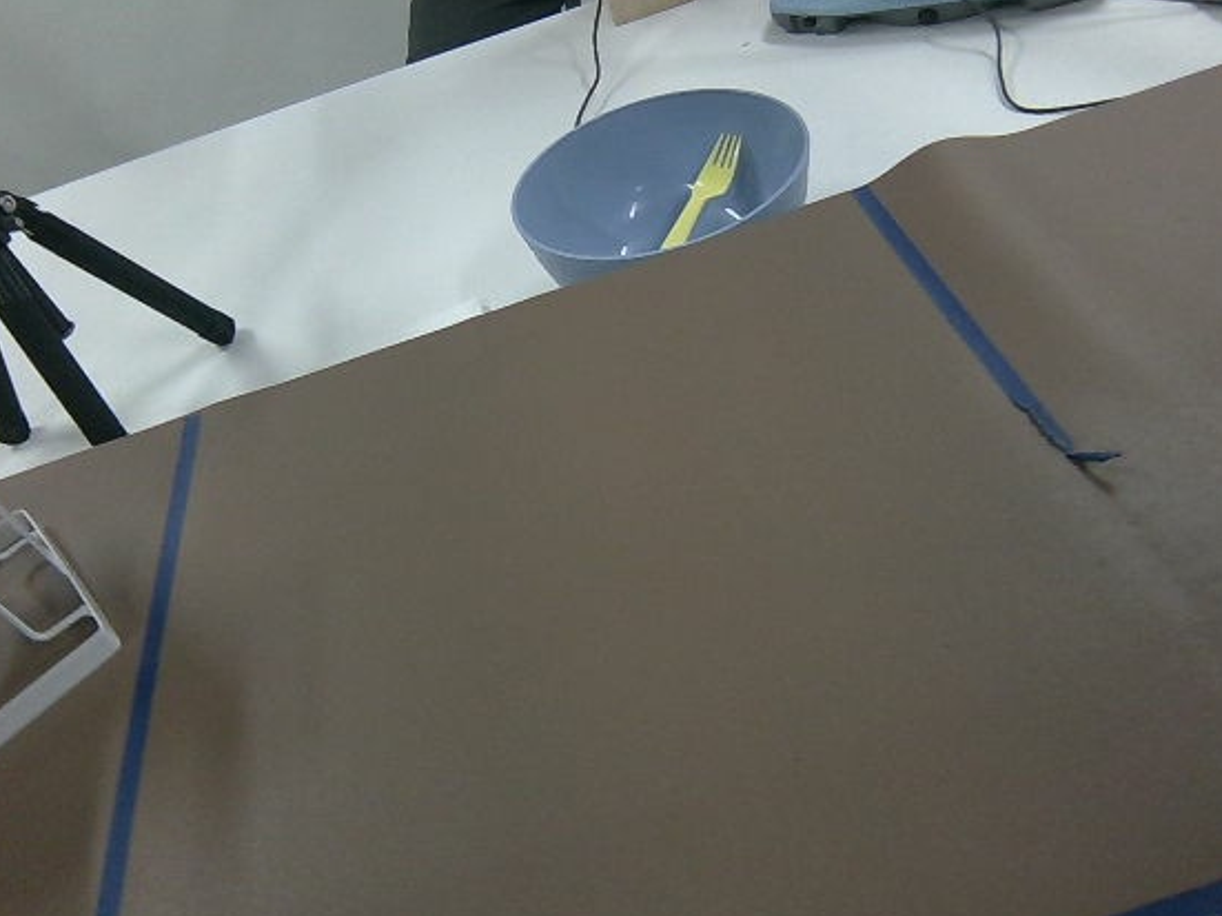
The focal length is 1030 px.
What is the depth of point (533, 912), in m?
0.336
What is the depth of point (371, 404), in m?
0.549
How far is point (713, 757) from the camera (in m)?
0.358
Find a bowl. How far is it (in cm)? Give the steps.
Position in the image: (595, 205)
Endpoints: (515, 224), (804, 124)
Span in the image = √((804 − 515)² + (224 − 124)²) = 306 px
Actual span ≈ 19.6 cm
Depth = focal length × actual span ÷ span in the image = 1030 × 19.6 ÷ 306 = 66.0 cm
